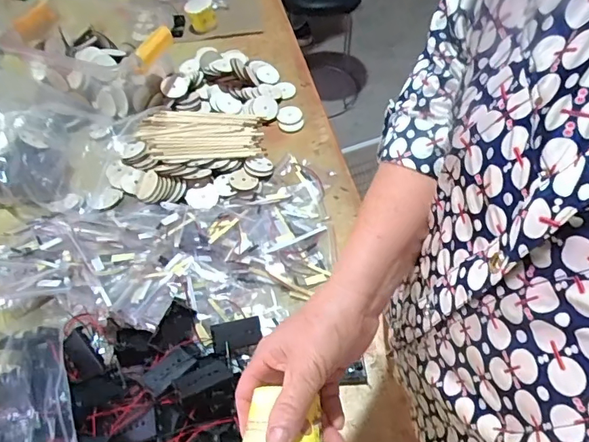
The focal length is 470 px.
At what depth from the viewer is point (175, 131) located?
0.737 meters

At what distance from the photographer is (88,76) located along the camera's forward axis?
2.441 ft

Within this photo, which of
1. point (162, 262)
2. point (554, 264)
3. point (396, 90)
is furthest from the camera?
point (396, 90)

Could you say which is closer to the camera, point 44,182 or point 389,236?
point 389,236

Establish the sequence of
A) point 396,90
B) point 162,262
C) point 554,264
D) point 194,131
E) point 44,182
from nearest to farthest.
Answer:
point 554,264 < point 162,262 < point 44,182 < point 194,131 < point 396,90

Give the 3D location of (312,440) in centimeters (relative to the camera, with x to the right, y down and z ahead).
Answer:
(1.2, 14.7, 31.3)

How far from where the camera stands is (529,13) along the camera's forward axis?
23.7 cm

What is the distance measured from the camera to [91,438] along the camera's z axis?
463mm

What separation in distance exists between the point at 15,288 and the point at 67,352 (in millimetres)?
105

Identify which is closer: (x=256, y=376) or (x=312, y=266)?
(x=256, y=376)

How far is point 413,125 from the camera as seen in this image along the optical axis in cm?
35.6

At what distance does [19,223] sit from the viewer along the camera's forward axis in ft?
2.164

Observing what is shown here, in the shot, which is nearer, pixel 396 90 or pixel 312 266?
pixel 312 266

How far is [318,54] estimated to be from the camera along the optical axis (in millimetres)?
2083

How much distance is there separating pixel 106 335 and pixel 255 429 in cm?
31.2

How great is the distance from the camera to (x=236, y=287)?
583 mm

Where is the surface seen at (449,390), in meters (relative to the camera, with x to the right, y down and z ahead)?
(0.098, 0.107, 0.295)

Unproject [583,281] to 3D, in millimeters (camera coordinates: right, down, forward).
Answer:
(115, 24, 185)

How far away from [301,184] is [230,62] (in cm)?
27.5

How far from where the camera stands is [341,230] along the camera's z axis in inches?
26.05

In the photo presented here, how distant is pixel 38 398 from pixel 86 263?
169 mm

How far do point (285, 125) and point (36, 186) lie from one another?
15.26 inches

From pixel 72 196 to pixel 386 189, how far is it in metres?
0.507
